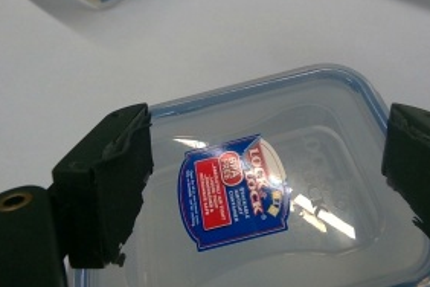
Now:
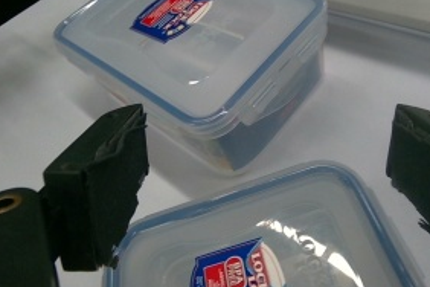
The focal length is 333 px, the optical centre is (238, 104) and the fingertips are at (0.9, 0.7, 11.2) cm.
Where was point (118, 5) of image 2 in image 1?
out of view
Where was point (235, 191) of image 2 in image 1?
[232, 91]
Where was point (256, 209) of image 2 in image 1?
[255, 108]
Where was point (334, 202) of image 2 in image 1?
[340, 105]
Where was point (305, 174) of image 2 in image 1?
[309, 77]
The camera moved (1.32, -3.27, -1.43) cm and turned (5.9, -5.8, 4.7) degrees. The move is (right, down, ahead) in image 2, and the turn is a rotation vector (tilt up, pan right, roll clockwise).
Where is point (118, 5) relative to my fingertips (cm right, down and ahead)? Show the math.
In image 1: out of view, so can't triangulate
Estimated depth ~ 26.5 cm
Right of the camera ~ -9.7 cm
Down from the camera ~ -8.0 cm
Offset = (right, down, depth) - fingertips = (-9.7, -8.0, 26.5) - (0.9, 0.7, 11.2) = (-10.6, -8.7, 15.3) cm
Would closing now pinch that exact spot? no
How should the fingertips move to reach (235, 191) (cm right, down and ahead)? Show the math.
In image 1: (232, 91)
Lens distortion: small
Corrected for the turn = (232, 91) rotated by (-5.9, 5.8, -4.7) degrees = (266, 124)
Shift in y = 124 - 191 = -67 px
Pixels from centre = 124 - 104 = 20 px
Depth = (focal length * move down - pixels from centre * move ahead) / shift = (333 * (-3.27) - 20 * (-1.43)) / (-67) = (-1088.91 - (-28.6)) / (-67) = -1060.31 / (-67) = 15.8 cm
Right of the camera = (x - centre x) * depth / focal length = (235 - 238) * 15.8 / 333 = -0.1 cm
Down from the camera = (y - centre y) * depth / focal length = (191 - 104) * 15.8 / 333 = 4.1 cm
Offset = (right, down, depth) - fingertips = (-0.1, 4.1, 15.8) - (0.9, 0.7, 11.2) = (-1.0, 3.4, 4.6) cm
Would closing now pinch that exact spot? no
